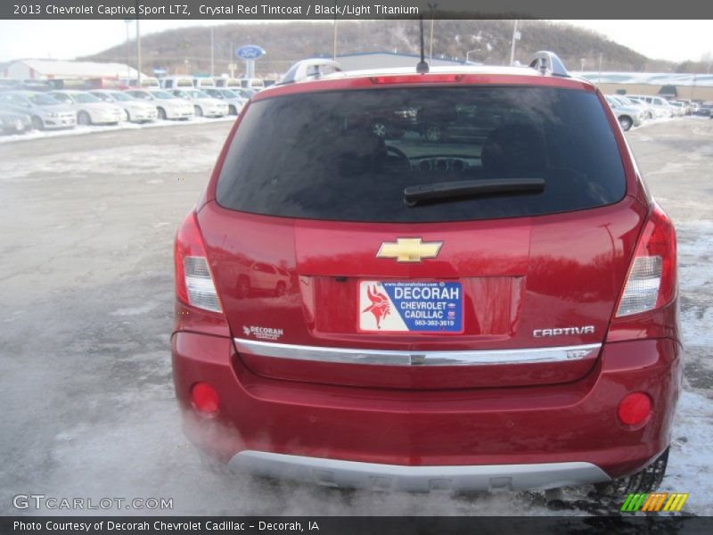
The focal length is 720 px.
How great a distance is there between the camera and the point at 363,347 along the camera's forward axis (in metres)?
2.45

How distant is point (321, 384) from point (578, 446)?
0.90 meters

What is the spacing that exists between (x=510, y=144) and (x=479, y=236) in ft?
1.42

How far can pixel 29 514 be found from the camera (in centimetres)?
304

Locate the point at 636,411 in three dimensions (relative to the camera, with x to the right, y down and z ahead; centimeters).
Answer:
(96, 49, 247)

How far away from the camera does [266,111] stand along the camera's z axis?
2.87 meters

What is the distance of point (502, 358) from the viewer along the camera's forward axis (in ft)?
7.88

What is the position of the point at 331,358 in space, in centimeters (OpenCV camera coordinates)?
(-9, 32, 248)

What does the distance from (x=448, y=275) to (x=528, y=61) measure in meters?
1.94

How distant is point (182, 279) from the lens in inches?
109

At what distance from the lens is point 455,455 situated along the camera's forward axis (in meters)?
2.42

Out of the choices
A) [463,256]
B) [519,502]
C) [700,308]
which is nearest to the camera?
[463,256]

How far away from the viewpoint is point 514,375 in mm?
2424

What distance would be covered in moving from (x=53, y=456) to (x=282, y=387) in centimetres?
161

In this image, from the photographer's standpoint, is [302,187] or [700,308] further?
[700,308]

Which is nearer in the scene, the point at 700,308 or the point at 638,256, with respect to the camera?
the point at 638,256

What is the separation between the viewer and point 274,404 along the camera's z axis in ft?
8.21

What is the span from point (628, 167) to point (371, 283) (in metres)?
1.05

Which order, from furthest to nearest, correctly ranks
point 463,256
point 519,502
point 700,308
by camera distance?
point 700,308, point 519,502, point 463,256

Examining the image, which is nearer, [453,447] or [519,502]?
[453,447]

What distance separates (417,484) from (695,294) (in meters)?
4.54

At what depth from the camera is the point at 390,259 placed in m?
2.35

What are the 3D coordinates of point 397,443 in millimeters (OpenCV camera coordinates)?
(139, 592, 2420)
